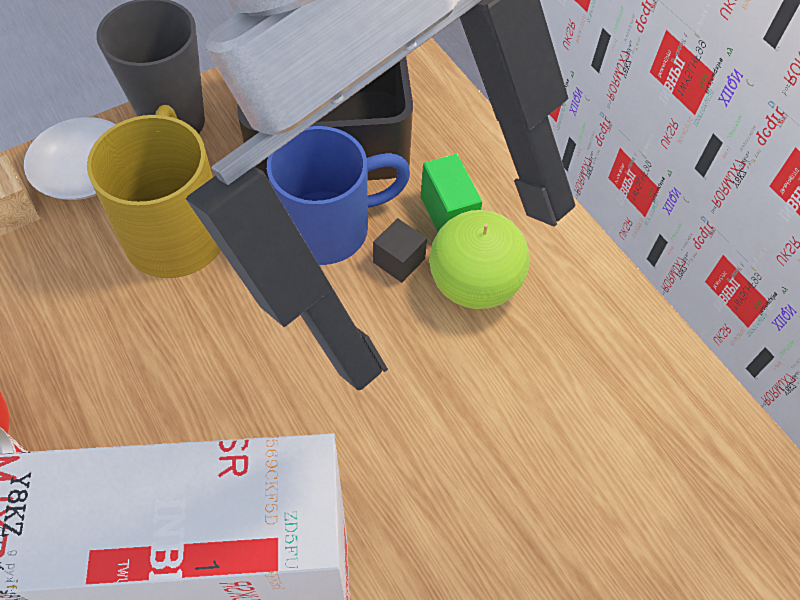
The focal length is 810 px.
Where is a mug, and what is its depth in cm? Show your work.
Pixel: (150, 174)
Edge pixels: (126, 120), (198, 270)
Apparent size = √((198 − 126)² + (270 − 120)²) = 166 px
True size ≈ 12.4 cm
Distance = focal length × true size ÷ apparent size = 810 × 12.4 ÷ 166 = 60.5 cm
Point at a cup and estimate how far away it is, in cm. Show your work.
Pixel: (151, 42)
Edge pixels: (113, 72), (199, 63)
Apparent size = √((199 − 113)² + (72 − 63)²) = 86 px
True size ≈ 6.6 cm
Distance = focal length × true size ÷ apparent size = 810 × 6.6 ÷ 86 = 62.2 cm
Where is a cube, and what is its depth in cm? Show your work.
Pixel: (399, 250)
Edge pixels: (384, 270), (414, 229)
Apparent size = √((414 − 384)² + (270 − 229)²) = 51 px
True size ≈ 4.0 cm
Distance = focal length × true size ÷ apparent size = 810 × 4.0 ÷ 51 = 63.5 cm
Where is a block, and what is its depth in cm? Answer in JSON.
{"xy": [447, 190], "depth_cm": 63.2}
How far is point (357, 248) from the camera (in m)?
0.654
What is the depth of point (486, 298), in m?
0.591
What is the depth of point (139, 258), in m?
0.622
